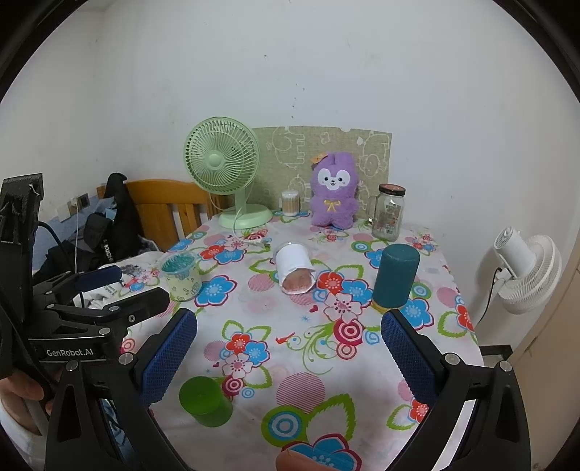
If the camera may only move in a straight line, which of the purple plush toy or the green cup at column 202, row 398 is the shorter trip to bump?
The green cup
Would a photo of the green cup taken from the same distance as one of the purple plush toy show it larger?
No
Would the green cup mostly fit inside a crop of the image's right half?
No
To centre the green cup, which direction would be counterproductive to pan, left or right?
Right
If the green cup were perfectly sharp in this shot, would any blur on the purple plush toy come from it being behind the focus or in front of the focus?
Behind the focus
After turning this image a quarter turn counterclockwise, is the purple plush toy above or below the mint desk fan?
Above
